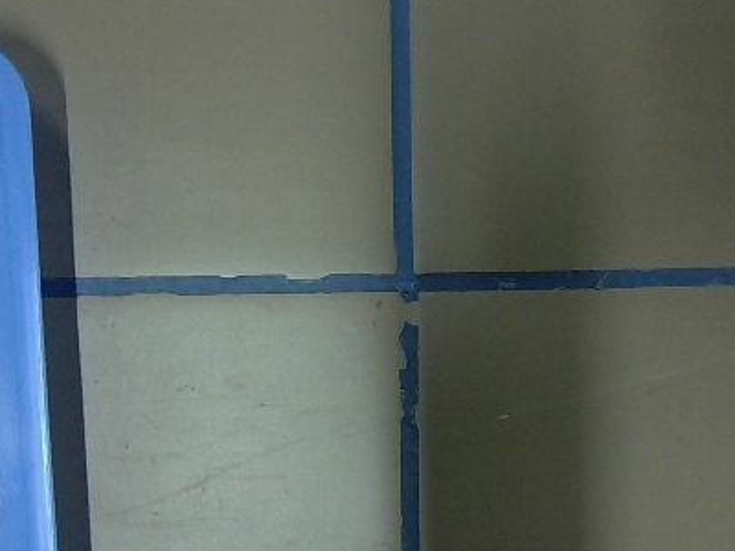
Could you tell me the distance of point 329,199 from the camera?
0.444 meters

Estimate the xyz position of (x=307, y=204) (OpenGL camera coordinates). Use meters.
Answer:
(-0.031, 0.036, -0.444)

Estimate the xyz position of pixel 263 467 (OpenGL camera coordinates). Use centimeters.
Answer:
(-5.6, -10.3, -45.9)

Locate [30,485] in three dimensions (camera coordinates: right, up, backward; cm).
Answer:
(-17.0, -10.7, -43.7)

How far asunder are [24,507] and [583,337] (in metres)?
0.313

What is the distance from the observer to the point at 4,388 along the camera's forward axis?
45.7 centimetres

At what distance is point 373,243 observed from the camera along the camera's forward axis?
17.54 inches

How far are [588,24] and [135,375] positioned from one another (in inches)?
11.70

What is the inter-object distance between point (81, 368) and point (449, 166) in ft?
0.721

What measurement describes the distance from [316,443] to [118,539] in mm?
120

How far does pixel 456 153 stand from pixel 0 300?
0.248 meters

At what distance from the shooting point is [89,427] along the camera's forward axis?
459mm

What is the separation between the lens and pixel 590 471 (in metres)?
0.455

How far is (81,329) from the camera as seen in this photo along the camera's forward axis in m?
0.454

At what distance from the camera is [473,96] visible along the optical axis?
437 millimetres

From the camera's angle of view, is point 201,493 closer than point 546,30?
No

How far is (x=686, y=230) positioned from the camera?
441mm

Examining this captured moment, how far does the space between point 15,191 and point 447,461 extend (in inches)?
10.12

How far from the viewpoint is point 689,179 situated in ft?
1.437
